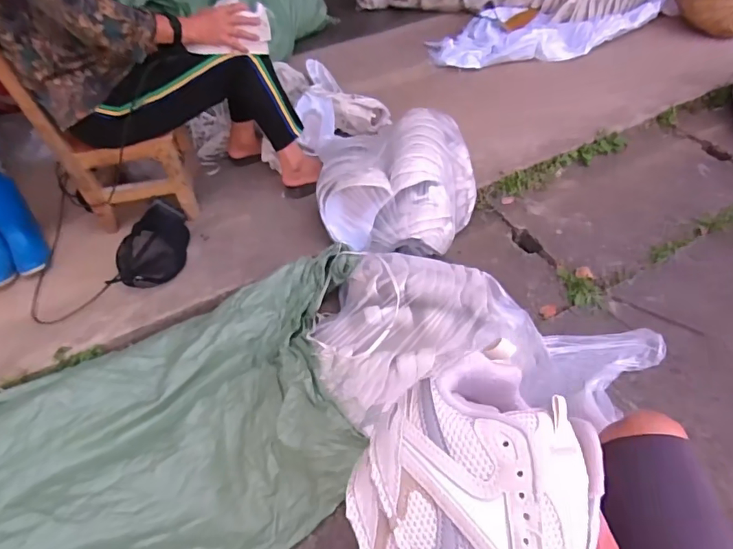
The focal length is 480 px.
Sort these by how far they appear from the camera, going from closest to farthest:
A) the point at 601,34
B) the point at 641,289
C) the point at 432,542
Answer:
1. the point at 432,542
2. the point at 641,289
3. the point at 601,34

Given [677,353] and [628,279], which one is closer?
[677,353]

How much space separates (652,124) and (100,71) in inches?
67.26

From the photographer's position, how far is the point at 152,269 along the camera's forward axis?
1235mm

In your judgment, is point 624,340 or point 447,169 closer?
point 624,340

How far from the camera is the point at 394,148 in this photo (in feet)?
4.037

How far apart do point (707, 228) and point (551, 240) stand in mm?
449

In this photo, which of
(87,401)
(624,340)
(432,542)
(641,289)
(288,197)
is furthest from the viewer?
(288,197)

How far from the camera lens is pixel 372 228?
1241 millimetres

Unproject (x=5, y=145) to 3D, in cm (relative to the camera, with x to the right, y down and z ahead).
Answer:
(-122.3, -43.8, 170.4)

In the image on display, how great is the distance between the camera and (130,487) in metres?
0.917

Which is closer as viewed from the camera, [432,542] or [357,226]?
[432,542]

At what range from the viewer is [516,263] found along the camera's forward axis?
130.9cm

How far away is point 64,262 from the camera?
128.5cm

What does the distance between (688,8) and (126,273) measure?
95.29 inches

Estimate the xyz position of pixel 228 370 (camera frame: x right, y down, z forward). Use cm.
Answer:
(-30.1, 21.0, 107.3)

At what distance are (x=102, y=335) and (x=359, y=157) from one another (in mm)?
767

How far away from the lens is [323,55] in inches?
80.94

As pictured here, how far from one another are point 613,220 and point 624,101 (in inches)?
26.52

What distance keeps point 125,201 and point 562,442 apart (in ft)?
4.474

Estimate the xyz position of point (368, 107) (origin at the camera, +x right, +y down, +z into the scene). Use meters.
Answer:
(0.010, -0.568, 1.635)

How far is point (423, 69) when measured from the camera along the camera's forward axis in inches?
78.59

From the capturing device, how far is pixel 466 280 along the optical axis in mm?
1035
